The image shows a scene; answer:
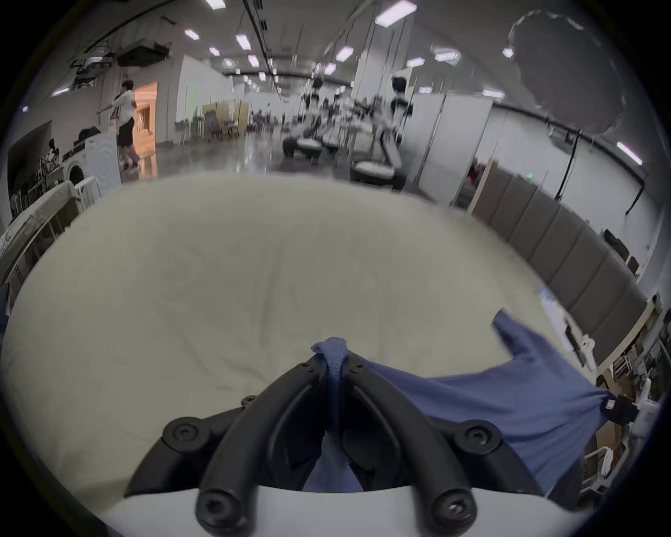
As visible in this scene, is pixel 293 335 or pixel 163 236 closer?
pixel 293 335

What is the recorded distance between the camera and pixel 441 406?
0.16 metres

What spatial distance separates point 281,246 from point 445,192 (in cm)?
292.8

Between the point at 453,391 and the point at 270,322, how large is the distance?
239 mm

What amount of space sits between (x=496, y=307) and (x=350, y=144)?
4491 mm

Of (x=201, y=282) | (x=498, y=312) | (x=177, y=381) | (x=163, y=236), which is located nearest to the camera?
(x=177, y=381)

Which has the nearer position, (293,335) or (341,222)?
(293,335)

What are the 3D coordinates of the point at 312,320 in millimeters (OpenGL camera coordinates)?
(-31, -70, -264)

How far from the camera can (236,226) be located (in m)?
0.39

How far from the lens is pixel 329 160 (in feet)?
11.99

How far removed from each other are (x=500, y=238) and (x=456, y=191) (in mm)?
1886

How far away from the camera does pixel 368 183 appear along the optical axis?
228.8 cm

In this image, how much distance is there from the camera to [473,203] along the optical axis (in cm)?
99.0

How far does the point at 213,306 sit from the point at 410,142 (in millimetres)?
4138

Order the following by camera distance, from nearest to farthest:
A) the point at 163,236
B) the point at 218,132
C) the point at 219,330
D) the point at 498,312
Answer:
1. the point at 219,330
2. the point at 163,236
3. the point at 498,312
4. the point at 218,132

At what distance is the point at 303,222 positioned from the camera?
46.3cm

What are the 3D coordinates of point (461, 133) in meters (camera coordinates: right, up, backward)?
(1.755, 1.901, -1.977)

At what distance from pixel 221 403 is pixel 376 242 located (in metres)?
0.43

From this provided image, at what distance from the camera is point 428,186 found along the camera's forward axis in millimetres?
2827

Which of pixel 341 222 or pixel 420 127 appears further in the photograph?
pixel 420 127

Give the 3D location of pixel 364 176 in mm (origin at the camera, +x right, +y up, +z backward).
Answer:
(350, 1134, -2245)

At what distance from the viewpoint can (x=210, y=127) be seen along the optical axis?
4381 mm

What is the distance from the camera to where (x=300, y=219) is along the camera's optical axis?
0.47 meters
